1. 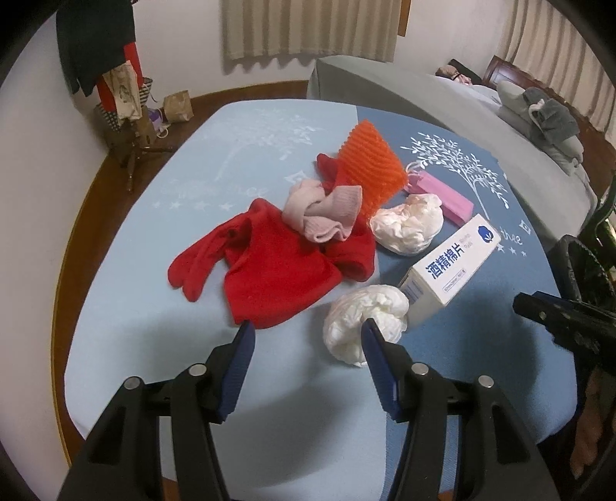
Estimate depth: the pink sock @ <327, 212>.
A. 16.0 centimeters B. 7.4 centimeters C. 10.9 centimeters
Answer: A
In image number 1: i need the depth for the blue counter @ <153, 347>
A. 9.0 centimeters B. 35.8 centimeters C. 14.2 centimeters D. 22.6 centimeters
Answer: C
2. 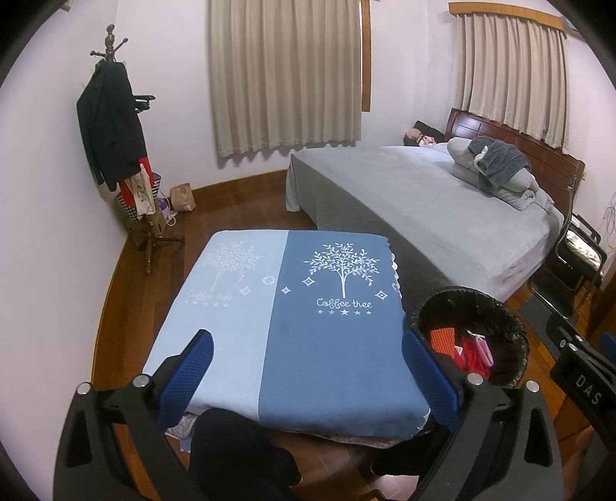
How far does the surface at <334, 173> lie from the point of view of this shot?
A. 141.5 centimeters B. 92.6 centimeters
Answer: A
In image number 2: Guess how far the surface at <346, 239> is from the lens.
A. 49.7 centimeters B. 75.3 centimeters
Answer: B
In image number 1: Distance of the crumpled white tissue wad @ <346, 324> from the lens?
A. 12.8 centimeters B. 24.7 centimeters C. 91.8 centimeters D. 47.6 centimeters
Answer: A
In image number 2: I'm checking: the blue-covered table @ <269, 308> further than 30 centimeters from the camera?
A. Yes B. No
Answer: A
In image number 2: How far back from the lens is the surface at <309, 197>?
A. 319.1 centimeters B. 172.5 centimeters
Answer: B
